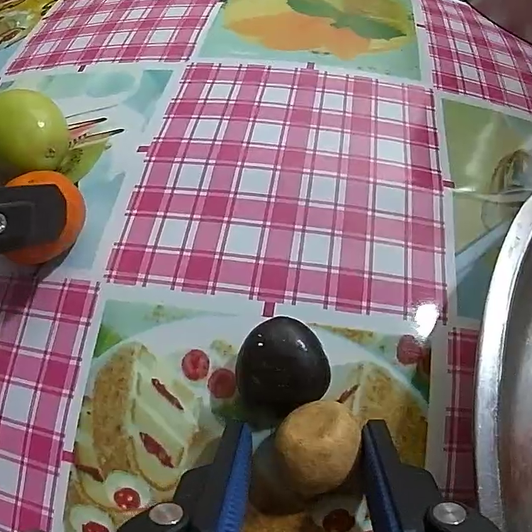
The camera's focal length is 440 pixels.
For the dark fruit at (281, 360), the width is 26 mm.
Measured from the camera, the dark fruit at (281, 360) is 119 mm away.
